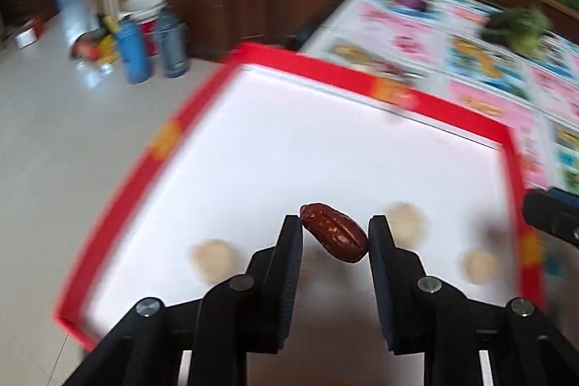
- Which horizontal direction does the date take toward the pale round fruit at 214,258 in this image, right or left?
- left
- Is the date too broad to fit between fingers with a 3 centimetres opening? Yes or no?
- no
